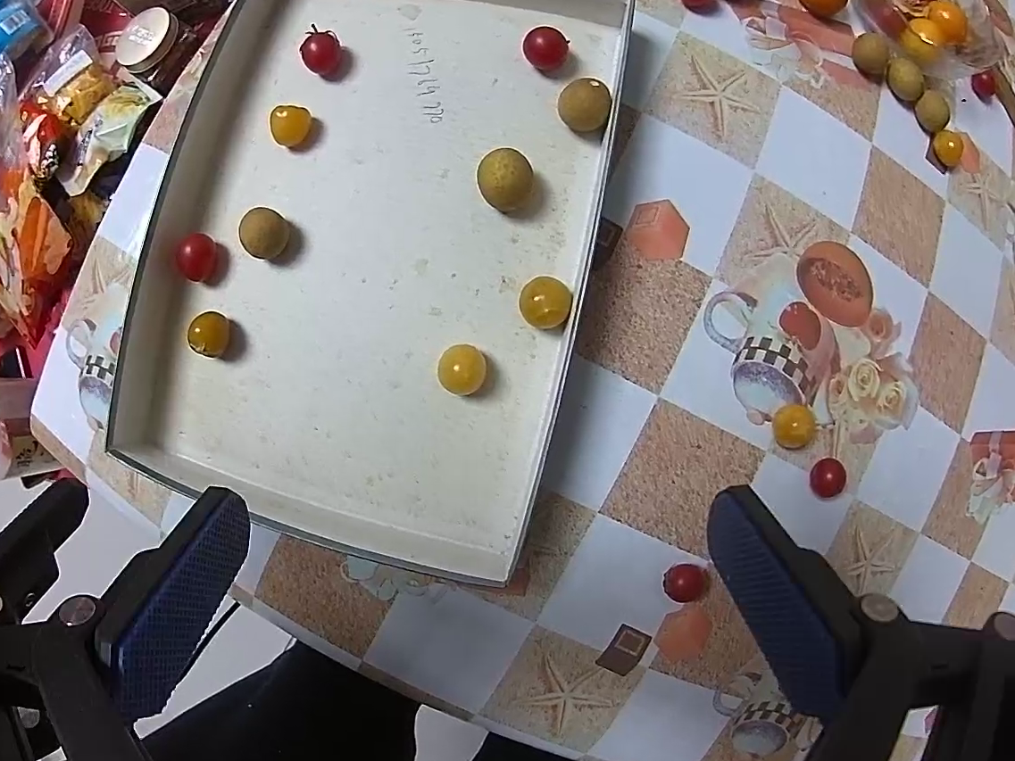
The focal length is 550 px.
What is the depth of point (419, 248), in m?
0.26
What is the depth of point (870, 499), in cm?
23.4
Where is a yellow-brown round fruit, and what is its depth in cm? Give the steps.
Pixel: (502, 176)
Endpoints: (491, 151), (519, 207)
Size in the image = sqrt((519 - 491)^2 + (207 - 151)^2) = 63 px
Physical size: about 2.8 cm
Distance from the camera = focal length * physical size / size in the image = 550 * 2.8 / 63 = 24.4 cm
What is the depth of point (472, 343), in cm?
25.2
